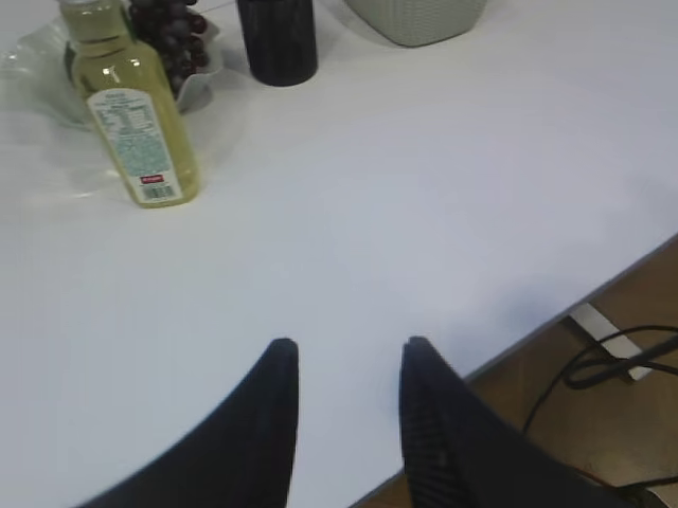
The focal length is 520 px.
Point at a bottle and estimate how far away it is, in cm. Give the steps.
Pixel: (138, 127)
Edges: (90, 117), (167, 80)
Apparent span = √((167 - 90)² + (117 - 80)²) = 85 px
Physical span ≈ 6.3 cm
Depth = focal length × physical span / apparent span = 520 × 6.3 / 85 = 38.5 cm
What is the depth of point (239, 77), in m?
0.60
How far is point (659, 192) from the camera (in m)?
0.47
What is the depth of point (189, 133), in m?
0.54
